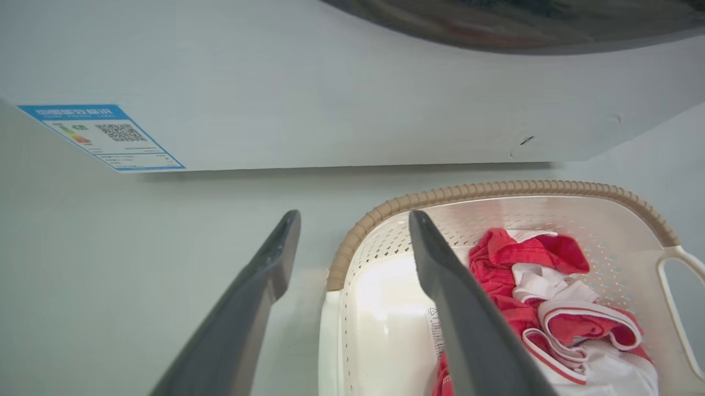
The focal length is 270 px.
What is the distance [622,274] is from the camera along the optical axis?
0.730 feet

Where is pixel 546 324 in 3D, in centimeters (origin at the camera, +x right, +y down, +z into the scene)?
(16.3, 9.7, 22.1)

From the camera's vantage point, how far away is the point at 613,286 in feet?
0.749

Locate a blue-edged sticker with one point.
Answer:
[101,135]

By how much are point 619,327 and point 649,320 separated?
0.072 ft

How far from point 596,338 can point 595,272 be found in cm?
6.0

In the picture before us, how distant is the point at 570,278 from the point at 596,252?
0.034m

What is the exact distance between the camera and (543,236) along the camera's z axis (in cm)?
26.6

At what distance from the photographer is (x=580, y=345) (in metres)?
0.215

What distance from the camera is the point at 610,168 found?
429 mm

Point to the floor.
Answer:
(137, 247)

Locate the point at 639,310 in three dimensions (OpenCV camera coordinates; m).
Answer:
(0.238, 0.084, 0.211)

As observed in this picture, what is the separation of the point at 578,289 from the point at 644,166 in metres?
0.400

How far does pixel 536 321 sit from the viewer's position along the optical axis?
9.03 inches

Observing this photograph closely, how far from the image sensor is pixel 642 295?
0.689ft

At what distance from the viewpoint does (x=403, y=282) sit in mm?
280
